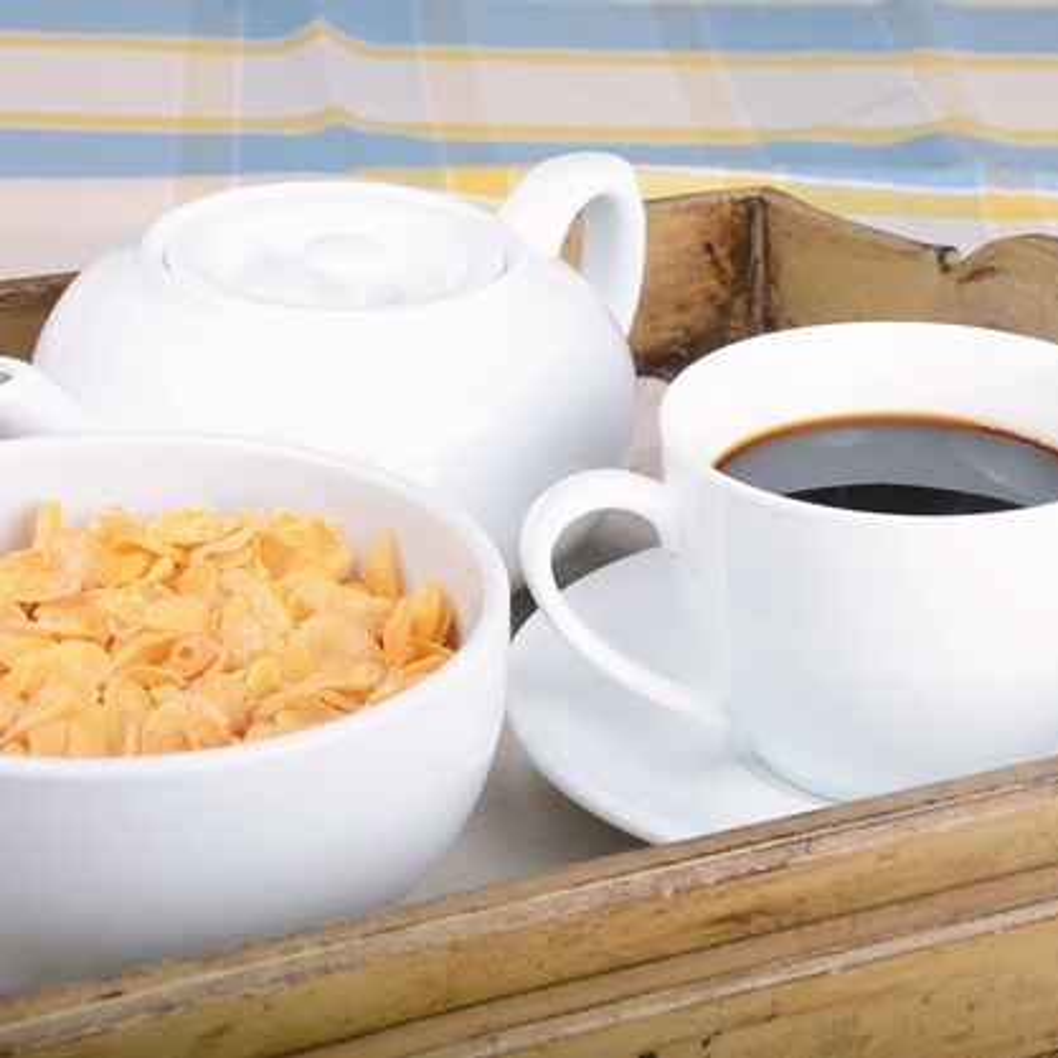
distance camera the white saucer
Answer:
The camera is 70.6 centimeters from the white saucer.
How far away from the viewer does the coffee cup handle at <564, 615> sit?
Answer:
Depth: 68.9 centimeters.
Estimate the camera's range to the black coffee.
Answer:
I'd estimate 72.1 centimeters.
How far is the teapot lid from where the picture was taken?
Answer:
The depth is 74.7 centimeters.
